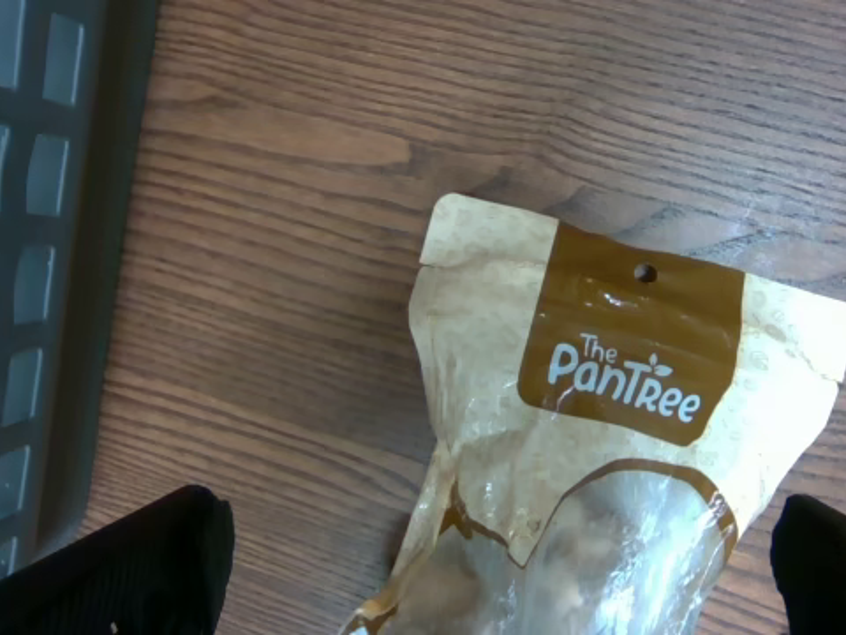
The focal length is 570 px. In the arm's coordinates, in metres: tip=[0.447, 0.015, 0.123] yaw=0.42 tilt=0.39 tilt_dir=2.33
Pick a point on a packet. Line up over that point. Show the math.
Packet: at (631, 367)
Where the gripper would land: (530, 400)
Gap right in the picture: about 0.032 m
Gap up in the picture: about 0.010 m
Picture right, in the arm's axes = (cos(yaw), sin(yaw)) = (cos(0.42), sin(0.42)) = (0.913, 0.408)
Picture up, in the arm's axes = (-sin(yaw), cos(yaw)) = (-0.408, 0.913)
Move = gap right * picture right + gap up * picture up = 0.032 * (0.913, 0.408) + 0.010 * (-0.408, 0.913) = (0.025, 0.022) m
Target = tip + move = (0.447, 0.015) + (0.025, 0.022) = (0.472, 0.037) m
Length of the move = sqrt(0.025^2 + 0.022^2) = 0.033 m
Already lined up (within 0.02 m)? 0.033 >= 0.02, so no
